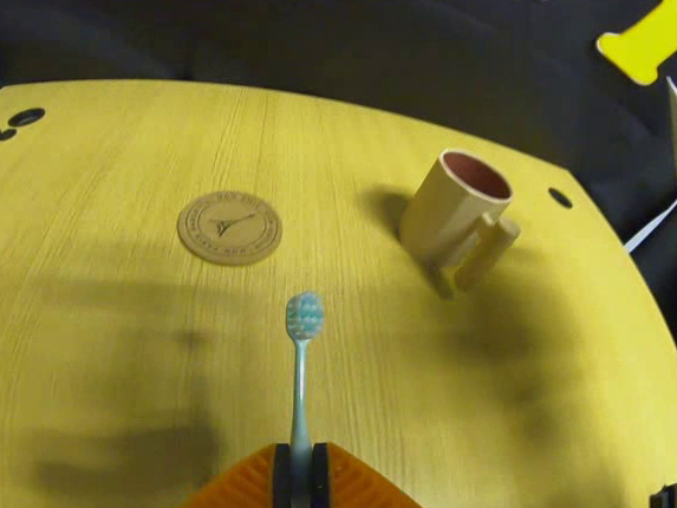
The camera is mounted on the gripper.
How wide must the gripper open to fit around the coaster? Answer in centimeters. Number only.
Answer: 8.8
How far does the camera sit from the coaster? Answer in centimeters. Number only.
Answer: 31.8
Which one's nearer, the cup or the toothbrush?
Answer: toothbrush
